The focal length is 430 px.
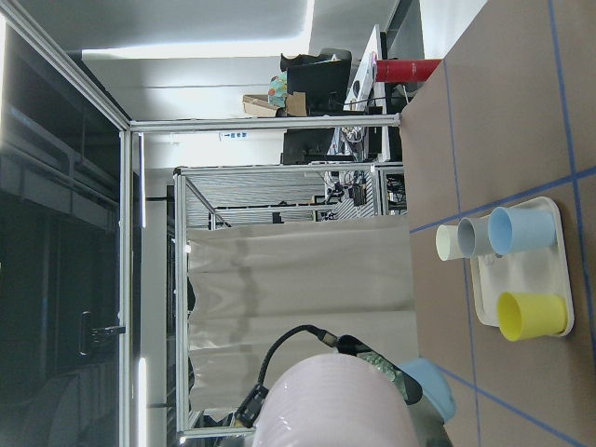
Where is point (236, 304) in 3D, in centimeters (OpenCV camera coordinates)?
(-28.7, 37.3, 196.0)

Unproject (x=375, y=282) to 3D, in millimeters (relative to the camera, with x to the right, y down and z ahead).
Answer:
(355, 280, 1992)

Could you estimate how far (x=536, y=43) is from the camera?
0.709 metres

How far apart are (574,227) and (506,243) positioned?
0.098 metres

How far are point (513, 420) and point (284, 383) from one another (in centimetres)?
84.3

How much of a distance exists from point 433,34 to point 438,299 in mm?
851

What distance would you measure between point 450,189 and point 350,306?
3.348ft

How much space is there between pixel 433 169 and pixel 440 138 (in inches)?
3.75

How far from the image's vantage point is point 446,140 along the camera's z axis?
1093mm

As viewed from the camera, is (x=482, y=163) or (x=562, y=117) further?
(x=482, y=163)

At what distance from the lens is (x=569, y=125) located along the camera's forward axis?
2.098ft

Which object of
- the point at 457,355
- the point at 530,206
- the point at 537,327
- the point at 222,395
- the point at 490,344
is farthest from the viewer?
the point at 222,395

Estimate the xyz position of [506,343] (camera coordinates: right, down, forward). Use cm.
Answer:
(40.7, 23.8, 84.6)

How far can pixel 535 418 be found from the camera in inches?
29.63

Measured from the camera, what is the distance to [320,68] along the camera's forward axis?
2.137 meters

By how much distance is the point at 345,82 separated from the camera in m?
2.233

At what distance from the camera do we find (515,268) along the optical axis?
2.623 ft

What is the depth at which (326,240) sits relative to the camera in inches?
78.78

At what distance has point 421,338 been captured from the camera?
1342 millimetres

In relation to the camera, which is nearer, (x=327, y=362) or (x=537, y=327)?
(x=327, y=362)

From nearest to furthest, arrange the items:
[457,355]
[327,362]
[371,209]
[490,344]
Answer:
1. [327,362]
2. [490,344]
3. [457,355]
4. [371,209]

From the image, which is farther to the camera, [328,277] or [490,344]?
[328,277]

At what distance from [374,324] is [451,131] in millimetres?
1102
